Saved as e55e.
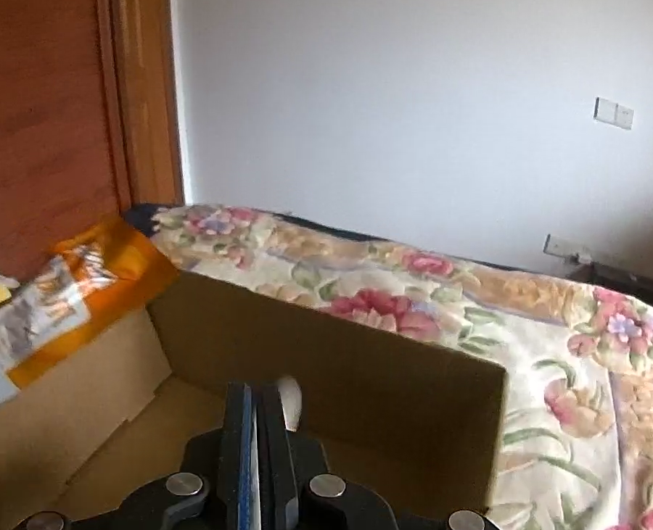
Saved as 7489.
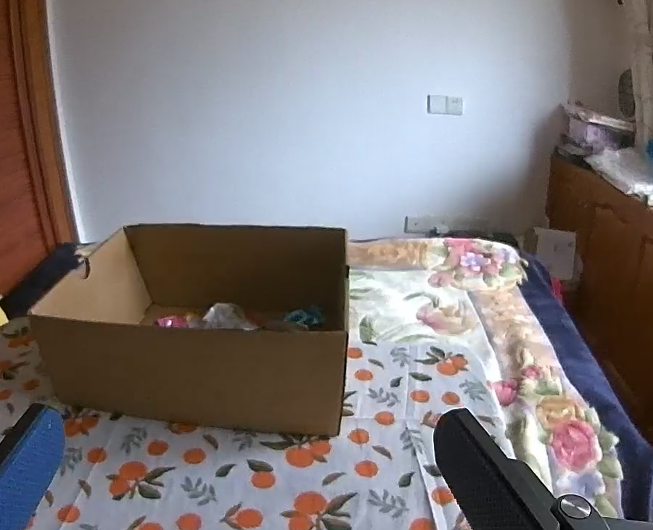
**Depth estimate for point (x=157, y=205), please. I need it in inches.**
87.0 inches.

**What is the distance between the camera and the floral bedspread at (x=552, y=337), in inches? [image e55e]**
36.1 inches.

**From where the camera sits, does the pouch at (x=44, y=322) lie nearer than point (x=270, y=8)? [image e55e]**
Yes.

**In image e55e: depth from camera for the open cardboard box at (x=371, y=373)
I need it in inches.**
12.0 inches.

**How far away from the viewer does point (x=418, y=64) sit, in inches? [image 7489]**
75.0 inches.

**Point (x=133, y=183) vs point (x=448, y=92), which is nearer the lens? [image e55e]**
Point (x=133, y=183).

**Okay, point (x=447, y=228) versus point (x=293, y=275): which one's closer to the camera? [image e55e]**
Point (x=293, y=275).

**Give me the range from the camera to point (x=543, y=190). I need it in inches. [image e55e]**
66.1 inches.

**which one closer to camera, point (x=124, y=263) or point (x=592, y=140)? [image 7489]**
Point (x=124, y=263).

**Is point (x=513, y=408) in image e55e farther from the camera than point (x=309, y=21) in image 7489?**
No.

